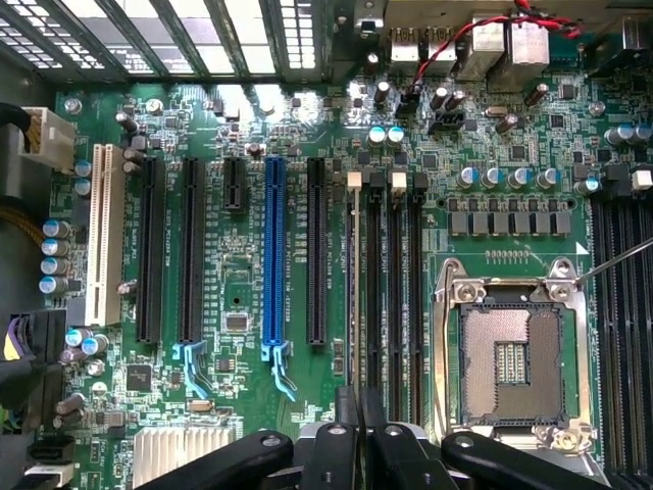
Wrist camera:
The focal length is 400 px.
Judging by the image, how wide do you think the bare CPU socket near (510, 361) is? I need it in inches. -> The bare CPU socket near (510, 361): about 1.9 inches.
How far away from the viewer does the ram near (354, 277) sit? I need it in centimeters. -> The depth is 19.7 centimeters.
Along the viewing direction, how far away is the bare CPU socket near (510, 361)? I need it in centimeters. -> Close to 19.5 centimeters.
